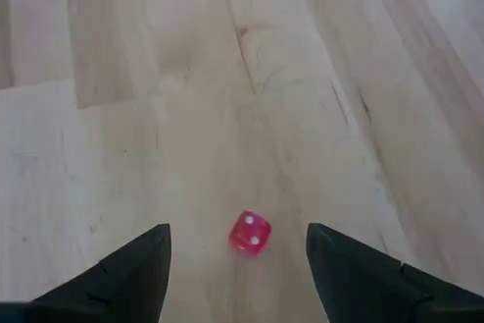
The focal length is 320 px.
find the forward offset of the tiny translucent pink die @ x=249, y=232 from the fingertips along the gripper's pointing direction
19 millimetres

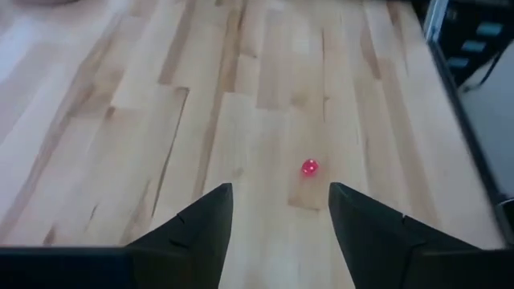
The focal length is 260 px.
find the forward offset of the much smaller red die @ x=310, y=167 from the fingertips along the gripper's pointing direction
163 millimetres

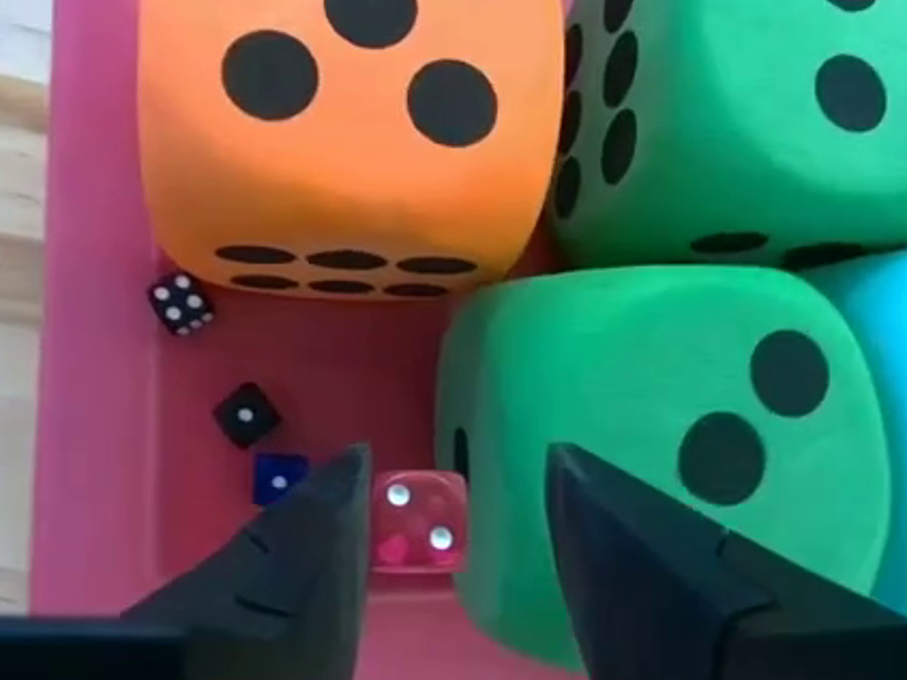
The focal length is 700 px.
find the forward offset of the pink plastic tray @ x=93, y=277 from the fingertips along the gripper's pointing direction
89 millimetres

